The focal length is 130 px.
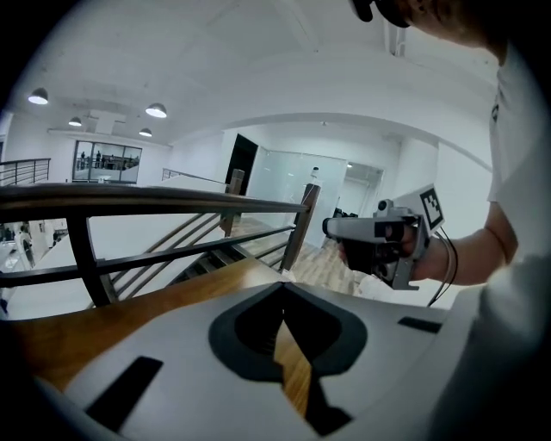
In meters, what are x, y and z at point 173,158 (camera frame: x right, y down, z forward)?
(-4.610, -2.666, 4.519)

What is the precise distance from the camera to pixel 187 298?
0.991 ft

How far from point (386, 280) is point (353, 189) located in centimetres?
546.9

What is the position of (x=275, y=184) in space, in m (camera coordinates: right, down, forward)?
(-0.091, -1.057, 3.896)

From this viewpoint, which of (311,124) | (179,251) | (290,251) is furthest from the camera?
(311,124)

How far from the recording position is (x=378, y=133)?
2288 millimetres

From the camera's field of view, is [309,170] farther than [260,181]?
No

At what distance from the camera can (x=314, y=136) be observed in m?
3.18

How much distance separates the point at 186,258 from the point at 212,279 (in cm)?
192.6

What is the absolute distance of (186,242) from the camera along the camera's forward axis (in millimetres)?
1783

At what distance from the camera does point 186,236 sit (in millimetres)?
1746

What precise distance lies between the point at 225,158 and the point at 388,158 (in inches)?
155.95

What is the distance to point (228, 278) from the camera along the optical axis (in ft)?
1.47

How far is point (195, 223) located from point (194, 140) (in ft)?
11.44

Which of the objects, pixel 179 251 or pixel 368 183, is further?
pixel 368 183

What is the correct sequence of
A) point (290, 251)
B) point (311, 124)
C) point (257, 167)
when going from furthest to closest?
point (257, 167), point (311, 124), point (290, 251)

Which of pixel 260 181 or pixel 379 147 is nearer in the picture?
pixel 379 147

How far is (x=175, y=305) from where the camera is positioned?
26.3 centimetres

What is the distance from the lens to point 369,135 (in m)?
2.48

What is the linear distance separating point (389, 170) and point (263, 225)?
3.74 m

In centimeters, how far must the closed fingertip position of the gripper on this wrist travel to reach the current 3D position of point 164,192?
40.5

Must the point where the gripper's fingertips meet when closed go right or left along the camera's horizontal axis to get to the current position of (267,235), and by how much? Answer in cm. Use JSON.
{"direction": "left", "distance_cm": 8.4}

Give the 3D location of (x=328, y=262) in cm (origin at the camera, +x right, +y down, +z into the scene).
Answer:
(106.2, 91.0, 256.9)

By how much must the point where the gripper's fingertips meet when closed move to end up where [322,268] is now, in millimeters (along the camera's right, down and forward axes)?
(819, 864, 2162)

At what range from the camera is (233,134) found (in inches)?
111.37

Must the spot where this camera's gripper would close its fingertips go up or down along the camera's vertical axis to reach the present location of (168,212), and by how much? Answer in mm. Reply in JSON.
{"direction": "up", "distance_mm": 75}

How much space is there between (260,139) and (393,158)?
3.60 metres
